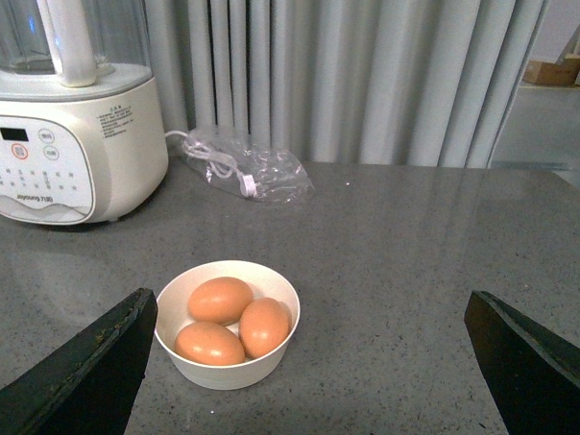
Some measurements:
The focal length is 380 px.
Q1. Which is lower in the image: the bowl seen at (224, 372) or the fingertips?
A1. The bowl seen at (224, 372).

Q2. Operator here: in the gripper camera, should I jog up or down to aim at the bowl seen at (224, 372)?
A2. Down.

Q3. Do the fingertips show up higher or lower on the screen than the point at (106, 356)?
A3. Higher.

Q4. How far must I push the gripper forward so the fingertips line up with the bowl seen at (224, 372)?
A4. 0.10 meters.

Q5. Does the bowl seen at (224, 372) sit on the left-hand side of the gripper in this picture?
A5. Yes.

